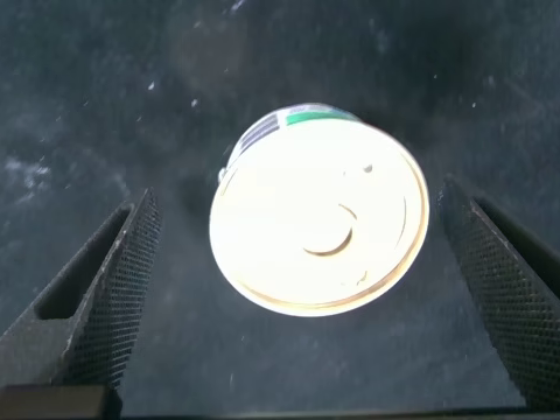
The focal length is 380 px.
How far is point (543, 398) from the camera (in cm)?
7.6
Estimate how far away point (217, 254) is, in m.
0.114
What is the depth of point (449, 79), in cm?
13.1
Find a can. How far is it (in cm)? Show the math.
Pixel: (320, 205)
Edge pixels: (265, 307), (368, 125)
Size in pixels = √((368 − 265)² + (307 − 125)²) = 209 px
Real size ≈ 6.5 cm
Depth = focal length × real size ÷ size in pixels = 380 × 6.5 ÷ 209 = 11.8 cm
